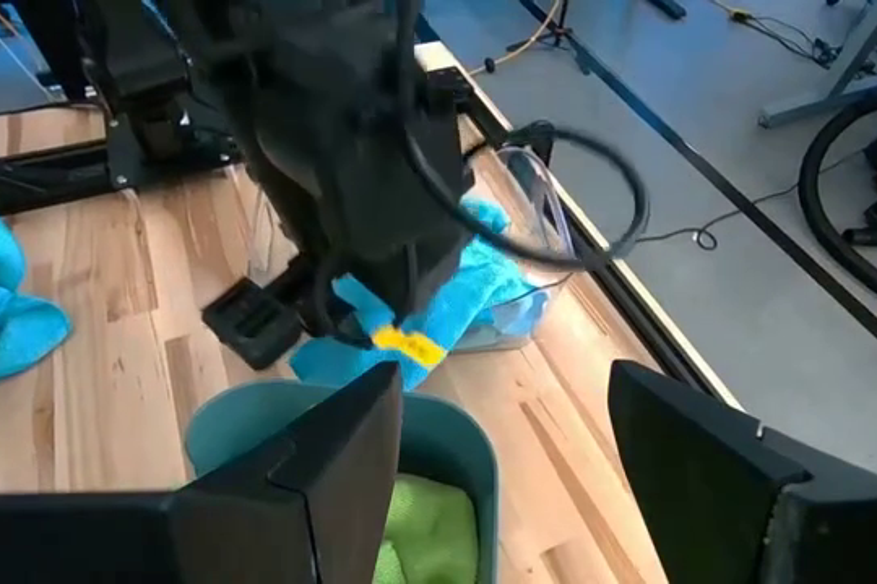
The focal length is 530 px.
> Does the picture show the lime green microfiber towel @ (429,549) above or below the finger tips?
Below.
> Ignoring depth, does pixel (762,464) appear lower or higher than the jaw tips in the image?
Lower.
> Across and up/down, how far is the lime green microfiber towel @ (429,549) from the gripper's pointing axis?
Left by 3.1 centimeters and down by 19.6 centimeters.
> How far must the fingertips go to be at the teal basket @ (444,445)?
~25.3 centimeters.
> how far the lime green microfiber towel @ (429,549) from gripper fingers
~24.4 centimeters.
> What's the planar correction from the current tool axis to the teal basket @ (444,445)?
Left by 2.4 centimeters and down by 16.1 centimeters.
